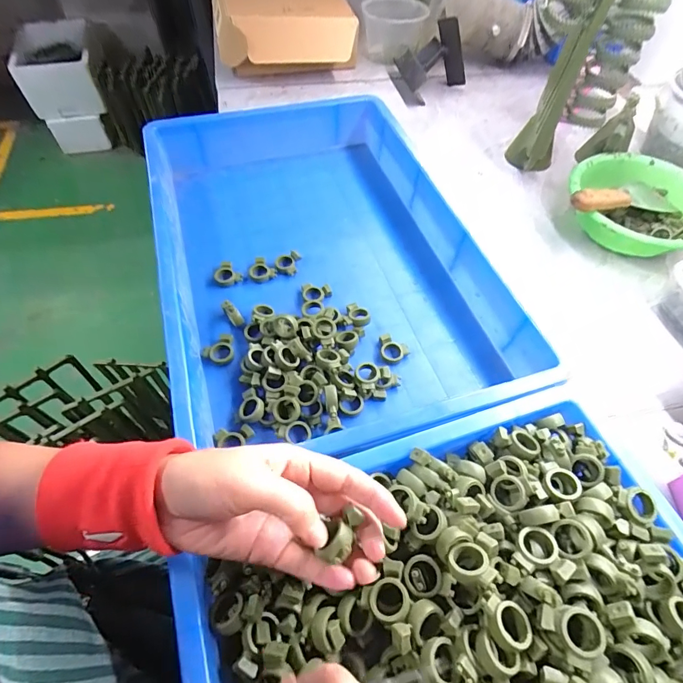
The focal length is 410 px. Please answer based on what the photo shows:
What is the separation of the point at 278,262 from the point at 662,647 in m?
0.506

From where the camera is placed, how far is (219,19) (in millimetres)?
840

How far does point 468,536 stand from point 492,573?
2.8 centimetres

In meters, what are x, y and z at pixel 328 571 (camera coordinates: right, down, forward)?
(-0.008, 0.141, 0.254)

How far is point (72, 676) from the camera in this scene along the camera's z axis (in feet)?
0.823

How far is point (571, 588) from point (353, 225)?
1.627 ft

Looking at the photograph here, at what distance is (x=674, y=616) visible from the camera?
276 millimetres

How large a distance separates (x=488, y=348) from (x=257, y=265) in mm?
313

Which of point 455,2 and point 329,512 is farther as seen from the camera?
point 455,2

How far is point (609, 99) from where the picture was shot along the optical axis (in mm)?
548

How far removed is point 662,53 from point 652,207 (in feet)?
1.382

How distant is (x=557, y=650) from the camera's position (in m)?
0.263

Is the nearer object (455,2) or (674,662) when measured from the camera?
(674,662)

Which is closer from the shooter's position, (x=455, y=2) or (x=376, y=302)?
(x=376, y=302)

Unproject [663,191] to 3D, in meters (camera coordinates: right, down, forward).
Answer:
(0.485, -0.226, 0.623)

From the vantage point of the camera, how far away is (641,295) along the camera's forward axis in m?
0.559

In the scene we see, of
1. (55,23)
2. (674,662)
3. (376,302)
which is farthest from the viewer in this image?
(55,23)

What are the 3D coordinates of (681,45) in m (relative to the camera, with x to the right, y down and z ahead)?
(0.634, -0.551, 0.770)

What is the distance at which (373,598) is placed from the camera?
0.283m

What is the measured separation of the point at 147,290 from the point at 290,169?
1.238m

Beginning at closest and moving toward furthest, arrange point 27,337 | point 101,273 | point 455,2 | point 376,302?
point 376,302
point 455,2
point 27,337
point 101,273

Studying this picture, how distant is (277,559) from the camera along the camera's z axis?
268 millimetres

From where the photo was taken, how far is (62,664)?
0.248 metres
